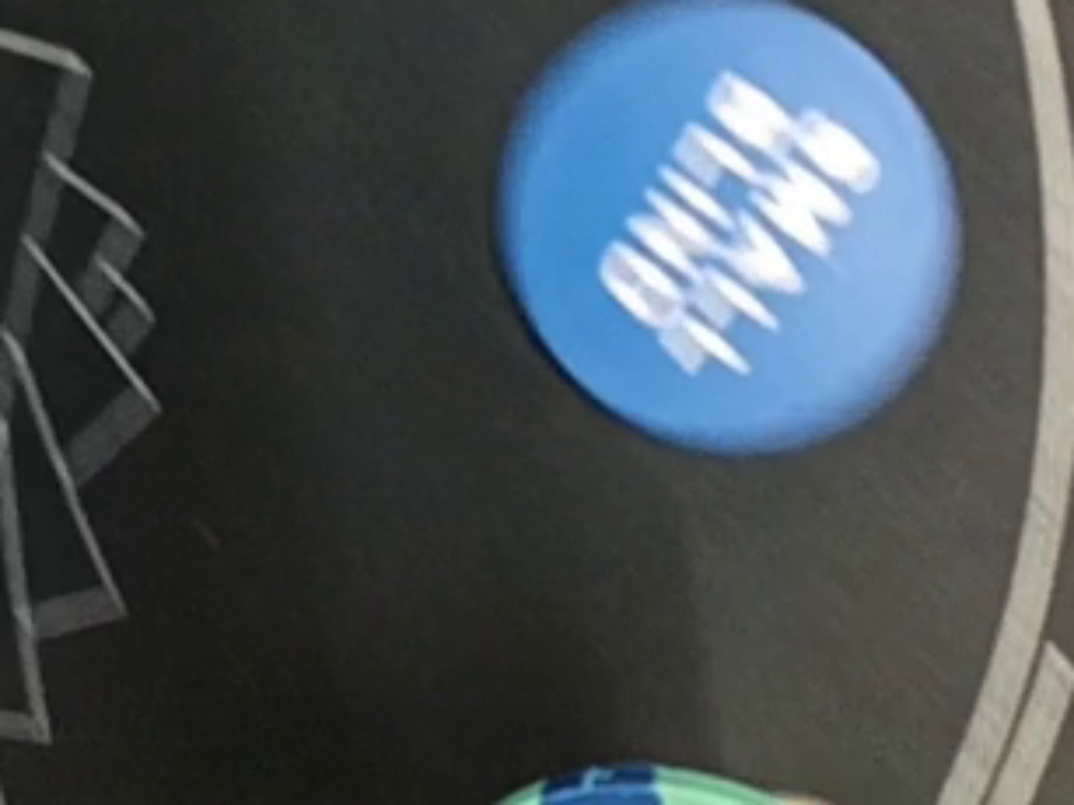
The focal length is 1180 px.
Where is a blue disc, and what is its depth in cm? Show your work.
Location: (732, 218)
Edges: (563, 56), (897, 390)
Apparent size = sqrt((897 - 563)**2 + (390 - 56)**2) = 472 px
Actual size ~ 5.2 cm
Distance = focal length * actual size / apparent size = 1180 * 5.2 / 472 = 13.0 cm
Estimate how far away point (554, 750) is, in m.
0.14
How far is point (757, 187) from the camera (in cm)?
12.7
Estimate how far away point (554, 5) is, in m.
0.13
